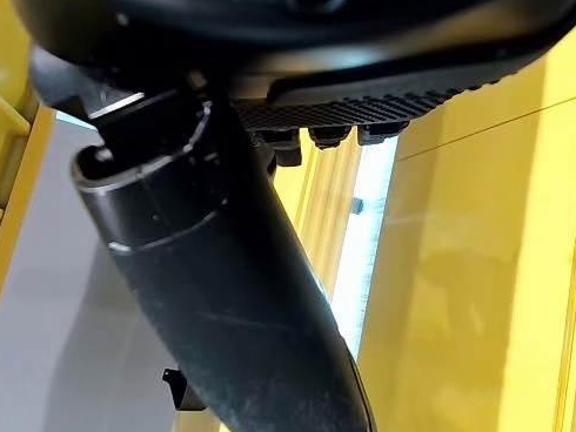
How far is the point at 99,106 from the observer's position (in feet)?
0.18

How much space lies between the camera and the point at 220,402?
7.3 cm

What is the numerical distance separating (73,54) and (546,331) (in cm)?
56.5

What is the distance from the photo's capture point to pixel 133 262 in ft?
0.20

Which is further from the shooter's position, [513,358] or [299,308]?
[513,358]

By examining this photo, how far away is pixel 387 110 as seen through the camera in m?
0.07

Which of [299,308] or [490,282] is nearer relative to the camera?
[299,308]

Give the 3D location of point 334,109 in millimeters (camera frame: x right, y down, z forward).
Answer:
(10, -22, 73)

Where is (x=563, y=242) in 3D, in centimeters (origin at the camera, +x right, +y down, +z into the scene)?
(36.0, 3.4, 46.3)

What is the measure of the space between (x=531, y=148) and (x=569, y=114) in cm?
6.4

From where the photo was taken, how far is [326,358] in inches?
3.01

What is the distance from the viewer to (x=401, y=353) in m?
0.69

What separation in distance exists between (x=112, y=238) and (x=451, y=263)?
663mm

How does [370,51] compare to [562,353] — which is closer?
[370,51]

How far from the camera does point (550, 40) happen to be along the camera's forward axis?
0.06 meters

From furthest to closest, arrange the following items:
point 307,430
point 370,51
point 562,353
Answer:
point 562,353
point 307,430
point 370,51

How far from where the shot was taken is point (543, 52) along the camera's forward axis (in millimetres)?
60

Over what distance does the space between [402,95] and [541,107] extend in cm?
63.2

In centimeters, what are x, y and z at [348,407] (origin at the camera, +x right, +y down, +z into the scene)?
(1.4, 4.5, 8.3)

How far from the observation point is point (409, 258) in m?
0.74

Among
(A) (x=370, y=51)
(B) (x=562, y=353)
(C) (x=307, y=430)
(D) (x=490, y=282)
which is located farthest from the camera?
(D) (x=490, y=282)

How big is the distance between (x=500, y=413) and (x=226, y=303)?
0.56m
